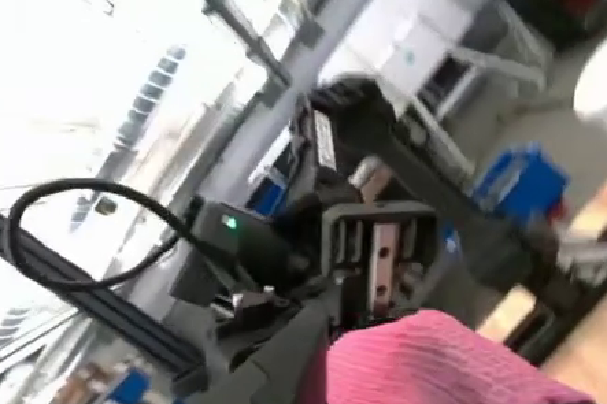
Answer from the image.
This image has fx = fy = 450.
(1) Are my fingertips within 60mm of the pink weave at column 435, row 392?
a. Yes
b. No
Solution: a
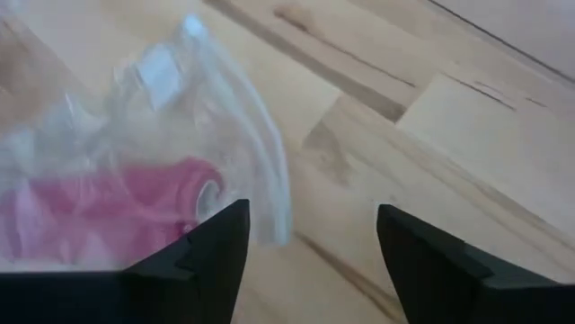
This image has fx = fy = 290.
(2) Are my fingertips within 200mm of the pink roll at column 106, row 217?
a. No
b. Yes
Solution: b
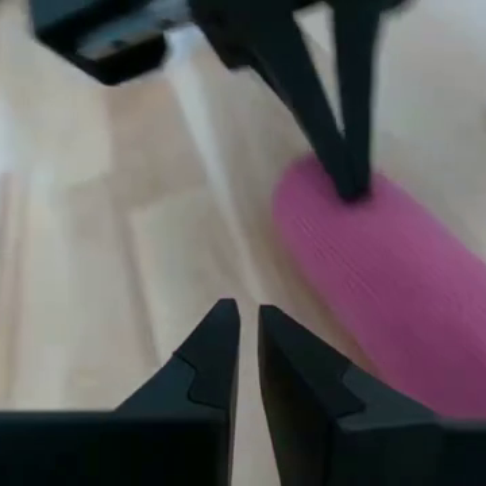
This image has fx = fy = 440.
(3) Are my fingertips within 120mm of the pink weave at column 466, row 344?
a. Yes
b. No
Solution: a
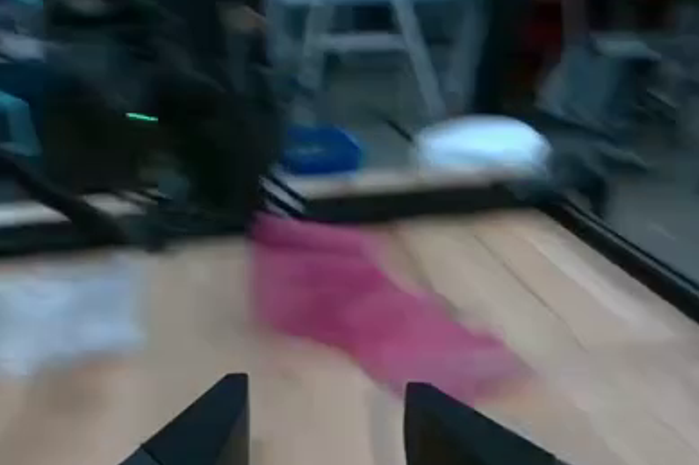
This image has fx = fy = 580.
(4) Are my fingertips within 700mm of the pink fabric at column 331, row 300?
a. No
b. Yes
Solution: b
